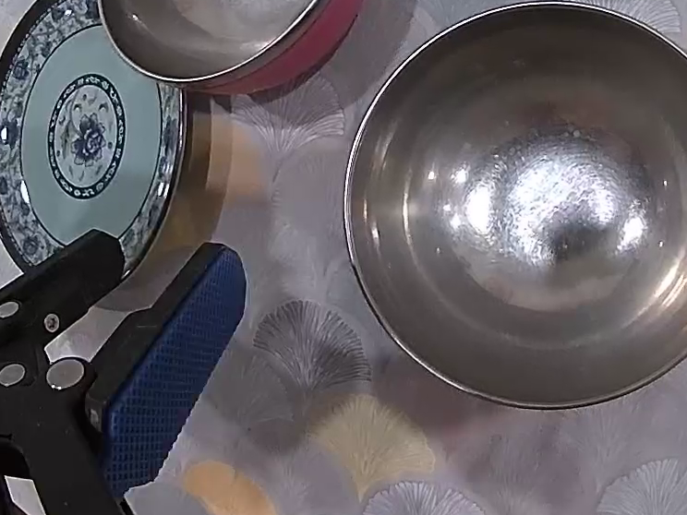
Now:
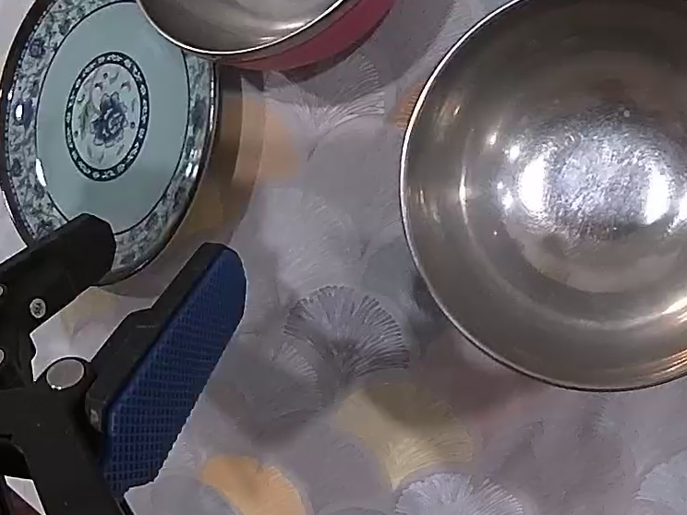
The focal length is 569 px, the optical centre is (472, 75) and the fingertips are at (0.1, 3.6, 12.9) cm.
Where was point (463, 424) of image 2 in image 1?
[425, 436]
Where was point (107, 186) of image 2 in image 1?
[88, 204]
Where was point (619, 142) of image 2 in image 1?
[565, 163]
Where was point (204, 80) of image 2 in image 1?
[174, 103]
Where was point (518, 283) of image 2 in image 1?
[463, 305]
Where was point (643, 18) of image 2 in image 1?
[585, 41]
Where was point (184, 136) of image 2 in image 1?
[156, 156]
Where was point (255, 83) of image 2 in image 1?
[223, 105]
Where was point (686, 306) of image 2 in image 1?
[632, 326]
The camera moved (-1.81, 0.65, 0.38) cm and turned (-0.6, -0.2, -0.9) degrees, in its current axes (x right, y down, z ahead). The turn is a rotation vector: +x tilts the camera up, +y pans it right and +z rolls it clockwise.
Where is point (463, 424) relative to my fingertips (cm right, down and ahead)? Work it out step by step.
In image 1: (425, 436)
Lens distortion: too large to triangulate
Depth ~ 20.5 cm
Right of the camera ~ -0.4 cm
Down from the camera ~ 14.5 cm
Offset = (right, down, depth) - fingertips = (-0.4, 14.5, 20.5) - (0.1, 3.6, 12.9) = (-0.5, 10.9, 7.6) cm
Would closing now pinch that exact spot? no
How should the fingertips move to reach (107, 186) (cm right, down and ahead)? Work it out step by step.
In image 1: (88, 204)
Lens distortion: too large to triangulate
Depth ~ 25.2 cm
Right of the camera ~ -19.3 cm
Down from the camera ~ 5.9 cm
Offset = (right, down, depth) - fingertips = (-19.3, 5.9, 25.2) - (0.1, 3.6, 12.9) = (-19.4, 2.3, 12.3) cm
Would closing now pinch that exact spot? no
